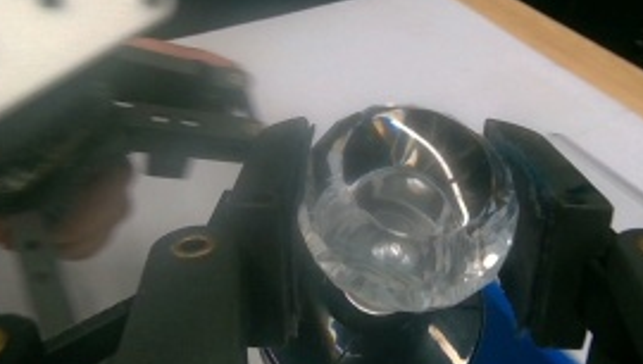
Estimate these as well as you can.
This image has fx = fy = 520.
Order the surface at column 463, row 98 and the surface at column 386, row 355 by distance to the camera: which is closest? The surface at column 386, row 355.
how far away is the surface at column 541, row 279 from the camera in this shot
A rough figure will do. Don't use digits. Seventy-nine millimetres.
So which is further, the surface at column 217, row 305 or the surface at column 572, row 141? The surface at column 572, row 141.
